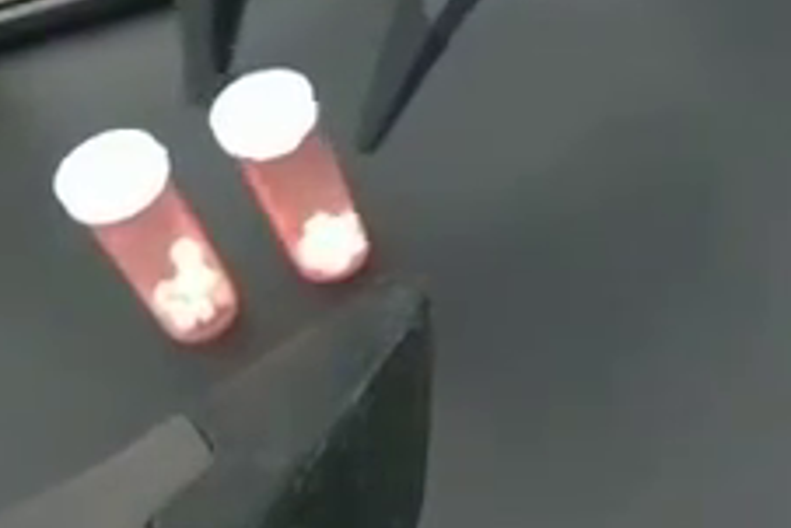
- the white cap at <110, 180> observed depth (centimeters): 28.3
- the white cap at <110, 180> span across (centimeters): 2.7
